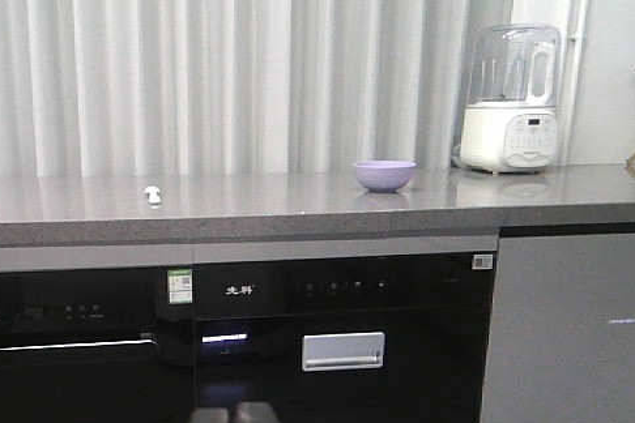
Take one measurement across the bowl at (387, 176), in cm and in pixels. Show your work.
Actual size ~ 11.6 cm
Edge pixels: (356, 176), (412, 176)
Apparent size = 412 - 356 = 56 px
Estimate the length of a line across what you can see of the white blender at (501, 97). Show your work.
Actual size ~ 21.5 cm
Edge pixels: (468, 97), (555, 99)
Apparent size = sqrt((555 - 468)**2 + (99 - 97)**2) = 87 px
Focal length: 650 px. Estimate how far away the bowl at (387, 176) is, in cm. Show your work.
Distance = focal length * actual size / apparent size = 650 * 11.6 / 56 = 134.6 cm
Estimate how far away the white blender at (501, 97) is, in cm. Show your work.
Distance = focal length * actual size / apparent size = 650 * 21.5 / 87 = 160.6 cm
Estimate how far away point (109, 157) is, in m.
1.760
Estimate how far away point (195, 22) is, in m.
1.665
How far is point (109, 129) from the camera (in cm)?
174.1
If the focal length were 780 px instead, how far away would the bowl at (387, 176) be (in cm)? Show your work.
Distance = focal length * actual size / apparent size = 780 * 11.6 / 56 = 161.6 cm
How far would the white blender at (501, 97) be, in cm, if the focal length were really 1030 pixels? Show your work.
Distance = focal length * actual size / apparent size = 1030 * 21.5 / 87 = 254.5 cm
